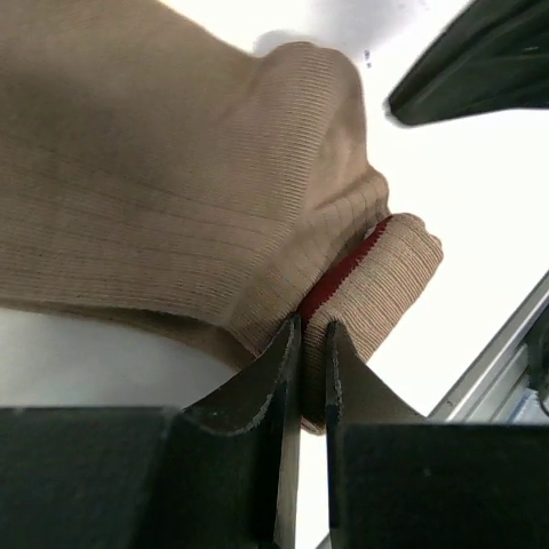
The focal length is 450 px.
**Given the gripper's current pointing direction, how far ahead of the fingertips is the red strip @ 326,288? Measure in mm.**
12 mm

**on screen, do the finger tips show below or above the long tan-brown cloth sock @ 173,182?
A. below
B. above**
A. below

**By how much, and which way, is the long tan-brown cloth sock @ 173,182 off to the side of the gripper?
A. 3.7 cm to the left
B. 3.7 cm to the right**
A. 3.7 cm to the left

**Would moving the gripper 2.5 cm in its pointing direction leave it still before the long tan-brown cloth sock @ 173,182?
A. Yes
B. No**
B. No

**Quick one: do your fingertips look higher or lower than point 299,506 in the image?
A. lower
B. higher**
B. higher

